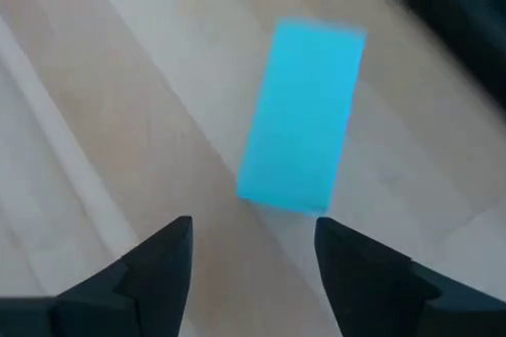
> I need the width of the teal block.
Just about 30 mm.
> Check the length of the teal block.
It comes to about 63 mm.
